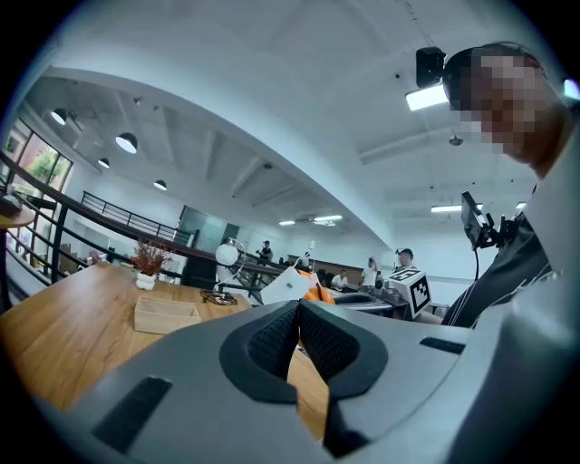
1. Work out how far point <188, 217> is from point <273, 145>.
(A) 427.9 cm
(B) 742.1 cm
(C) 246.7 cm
B
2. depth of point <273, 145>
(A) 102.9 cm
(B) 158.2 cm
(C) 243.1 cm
B
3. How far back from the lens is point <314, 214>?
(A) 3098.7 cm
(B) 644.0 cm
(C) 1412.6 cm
B
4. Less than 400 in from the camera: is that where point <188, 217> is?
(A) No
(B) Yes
B
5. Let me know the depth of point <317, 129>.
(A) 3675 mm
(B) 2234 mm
B
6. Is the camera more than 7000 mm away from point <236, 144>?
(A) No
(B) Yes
A
